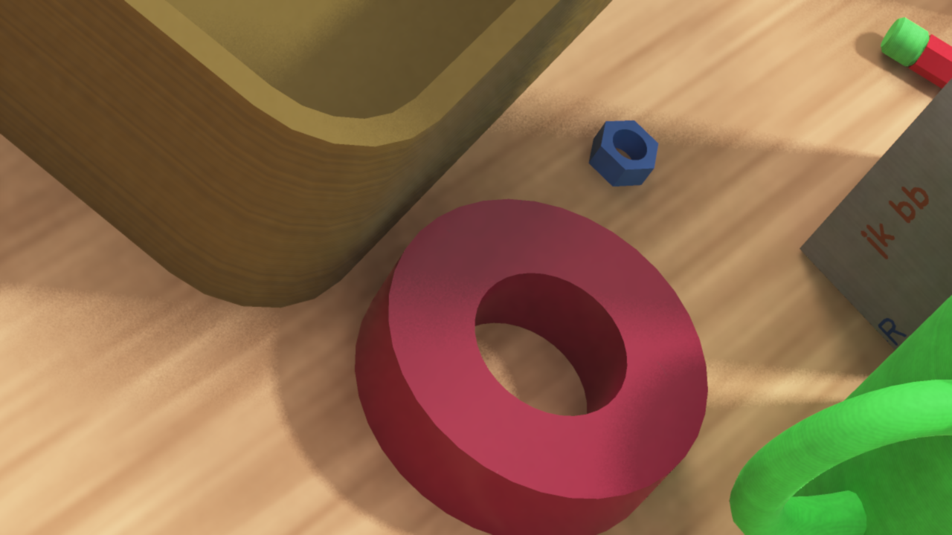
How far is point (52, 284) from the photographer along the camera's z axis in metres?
0.410

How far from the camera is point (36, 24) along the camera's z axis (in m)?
0.399

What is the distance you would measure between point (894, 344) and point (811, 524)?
78mm

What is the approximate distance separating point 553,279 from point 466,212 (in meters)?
0.022

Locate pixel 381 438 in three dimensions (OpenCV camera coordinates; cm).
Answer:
(-1.8, 3.2, 41.7)

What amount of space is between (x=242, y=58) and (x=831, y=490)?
0.149 metres

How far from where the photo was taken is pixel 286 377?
41.9 centimetres

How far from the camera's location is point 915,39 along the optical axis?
1.740ft

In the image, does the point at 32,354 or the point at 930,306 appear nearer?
the point at 32,354

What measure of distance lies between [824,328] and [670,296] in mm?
54

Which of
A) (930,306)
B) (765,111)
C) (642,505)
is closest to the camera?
(642,505)

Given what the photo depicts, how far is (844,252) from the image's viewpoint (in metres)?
0.480

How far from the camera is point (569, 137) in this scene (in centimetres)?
48.2

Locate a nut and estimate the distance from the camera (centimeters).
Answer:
(630, 144), 48.3 centimeters

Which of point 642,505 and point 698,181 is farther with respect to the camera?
point 698,181

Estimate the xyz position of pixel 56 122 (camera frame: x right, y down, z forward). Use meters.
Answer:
(-0.079, -0.027, 0.413)

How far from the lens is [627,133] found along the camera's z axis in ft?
1.579

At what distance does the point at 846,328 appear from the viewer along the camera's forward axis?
48.2cm
